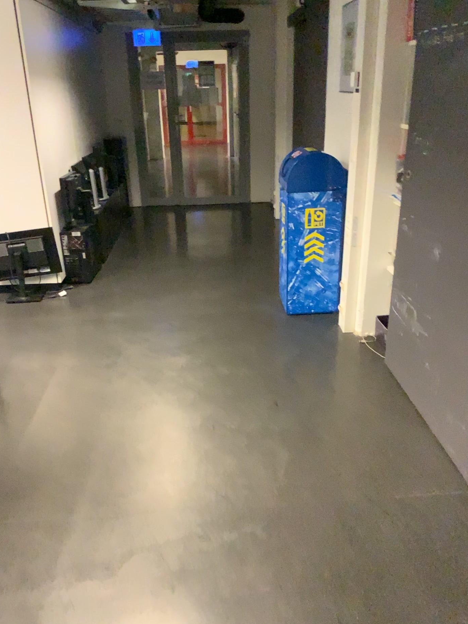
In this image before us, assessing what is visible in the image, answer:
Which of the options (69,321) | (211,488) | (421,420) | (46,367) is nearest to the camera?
(211,488)

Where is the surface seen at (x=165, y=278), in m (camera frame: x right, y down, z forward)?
(-0.57, -0.28, 4.51)

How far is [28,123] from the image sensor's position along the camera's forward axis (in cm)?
387

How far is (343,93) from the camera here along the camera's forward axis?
362 centimetres

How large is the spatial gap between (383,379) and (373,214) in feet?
3.02

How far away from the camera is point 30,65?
385cm

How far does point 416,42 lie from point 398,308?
124cm

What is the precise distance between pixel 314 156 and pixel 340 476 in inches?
82.7

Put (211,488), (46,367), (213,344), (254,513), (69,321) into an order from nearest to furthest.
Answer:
1. (254,513)
2. (211,488)
3. (46,367)
4. (213,344)
5. (69,321)

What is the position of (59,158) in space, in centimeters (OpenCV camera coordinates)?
(-141, -123, 432)

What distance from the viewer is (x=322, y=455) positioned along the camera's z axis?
7.60ft

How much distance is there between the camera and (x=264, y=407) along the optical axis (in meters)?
2.68

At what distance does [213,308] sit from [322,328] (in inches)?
32.0

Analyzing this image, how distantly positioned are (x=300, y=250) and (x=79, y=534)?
226 cm

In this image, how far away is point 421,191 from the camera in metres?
2.40

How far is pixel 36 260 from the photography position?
4168mm

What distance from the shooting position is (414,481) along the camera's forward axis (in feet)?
7.06

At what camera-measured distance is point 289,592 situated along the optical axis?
1696 mm

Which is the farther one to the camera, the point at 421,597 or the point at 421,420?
the point at 421,420

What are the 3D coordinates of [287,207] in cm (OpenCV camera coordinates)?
(34, -68, 348)

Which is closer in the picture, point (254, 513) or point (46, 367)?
point (254, 513)

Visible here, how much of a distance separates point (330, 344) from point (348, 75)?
1746mm

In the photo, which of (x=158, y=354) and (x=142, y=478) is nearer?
(x=142, y=478)
